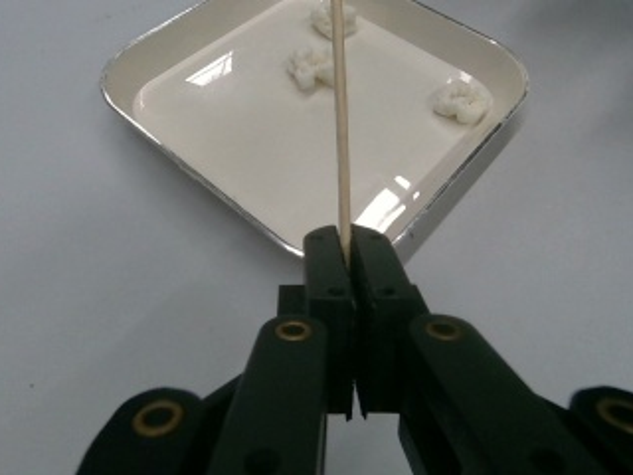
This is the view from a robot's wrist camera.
Measure how far the tray located at x=177, y=52 and the spot at x=586, y=181 are from each other. Answer in millimeters. A rough figure will do. Just the number. -> 199
Compared with the spot at x=86, y=242, is the tray located at x=177, y=52 farther from the camera? (yes/no) -> yes
Estimate the distance between the camera and the spot at x=295, y=303. Answer in millimeters. A rough figure will do. Just the number. -> 85
camera to the spot at x=432, y=173 longer than camera to the spot at x=30, y=357? (yes/no) -> yes
What is the depth value of the spot at x=103, y=284, in millimeters? A rough figure will do. Just the number. -> 152
What distance is the spot at x=434, y=84 from the camera at, in millimeters? A rough figure will do. Just the number. -> 215
